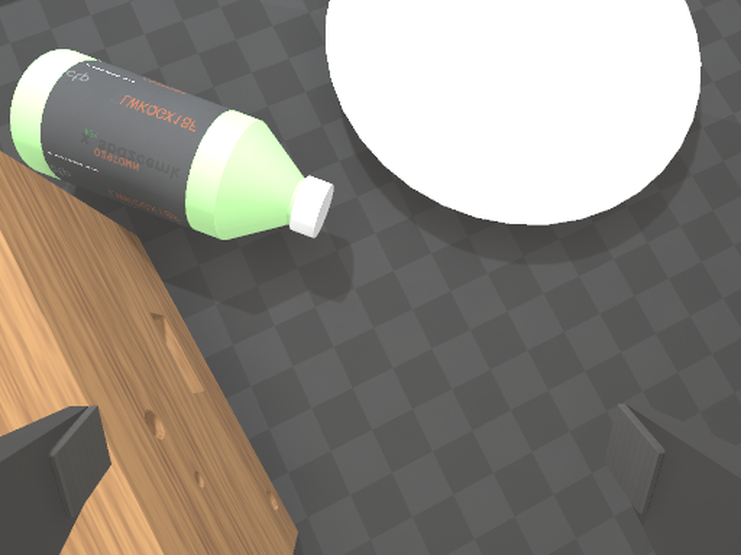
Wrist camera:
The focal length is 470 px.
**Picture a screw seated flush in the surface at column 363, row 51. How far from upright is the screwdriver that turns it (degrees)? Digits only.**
25

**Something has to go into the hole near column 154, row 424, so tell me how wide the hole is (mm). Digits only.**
11

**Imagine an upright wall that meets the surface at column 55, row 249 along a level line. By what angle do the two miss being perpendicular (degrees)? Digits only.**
90

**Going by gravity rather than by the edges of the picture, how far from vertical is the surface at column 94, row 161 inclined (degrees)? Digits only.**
46

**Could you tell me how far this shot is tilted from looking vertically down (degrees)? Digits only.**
11

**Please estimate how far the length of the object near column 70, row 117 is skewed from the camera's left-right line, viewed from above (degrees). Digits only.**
20

